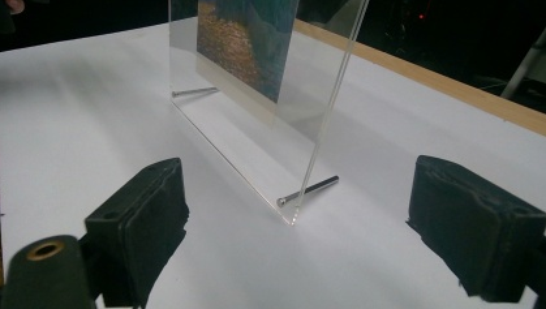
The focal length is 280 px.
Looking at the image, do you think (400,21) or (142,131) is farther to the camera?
(400,21)

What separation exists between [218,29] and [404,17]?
1824 millimetres

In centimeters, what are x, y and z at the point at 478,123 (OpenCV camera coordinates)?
(25.5, -3.9, 34.8)

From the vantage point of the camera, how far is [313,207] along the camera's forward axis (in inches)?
9.73

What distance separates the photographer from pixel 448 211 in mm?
75

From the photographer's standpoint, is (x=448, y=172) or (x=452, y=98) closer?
(x=448, y=172)

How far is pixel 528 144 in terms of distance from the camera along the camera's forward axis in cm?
31.9

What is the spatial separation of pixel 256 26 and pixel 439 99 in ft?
0.98

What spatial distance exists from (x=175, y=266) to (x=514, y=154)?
1.176 ft

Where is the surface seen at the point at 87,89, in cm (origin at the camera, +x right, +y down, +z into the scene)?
(-25.6, -9.0, 38.9)

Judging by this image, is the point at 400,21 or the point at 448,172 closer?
the point at 448,172

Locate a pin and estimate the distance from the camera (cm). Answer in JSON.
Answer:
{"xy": [322, 185], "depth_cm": 26.3}

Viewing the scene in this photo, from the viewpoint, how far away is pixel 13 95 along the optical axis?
0.37m

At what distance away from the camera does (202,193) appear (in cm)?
25.6

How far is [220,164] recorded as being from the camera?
0.28m

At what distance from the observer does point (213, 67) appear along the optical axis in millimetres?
276

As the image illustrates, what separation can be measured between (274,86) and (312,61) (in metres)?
0.04

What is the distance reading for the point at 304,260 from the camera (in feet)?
0.69
